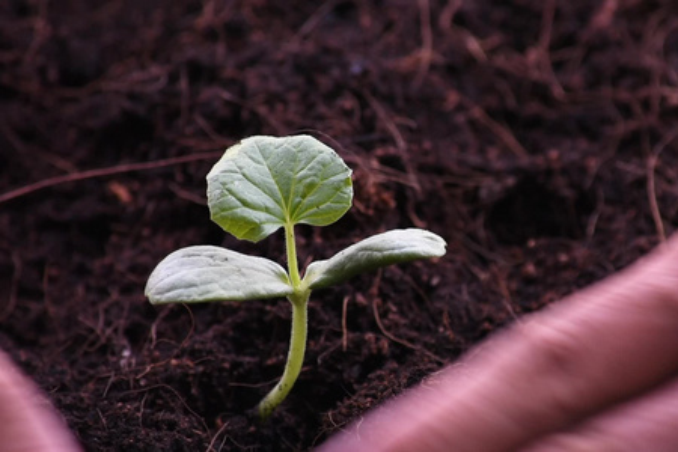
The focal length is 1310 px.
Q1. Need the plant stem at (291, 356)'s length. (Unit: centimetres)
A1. ~3.0 centimetres

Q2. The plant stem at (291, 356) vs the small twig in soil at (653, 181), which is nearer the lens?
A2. the plant stem

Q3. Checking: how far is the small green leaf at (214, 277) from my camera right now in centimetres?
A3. ~27.2 centimetres

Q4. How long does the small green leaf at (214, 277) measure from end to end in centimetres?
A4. ~2.9 centimetres

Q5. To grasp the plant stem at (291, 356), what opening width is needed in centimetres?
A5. ~0.4 centimetres

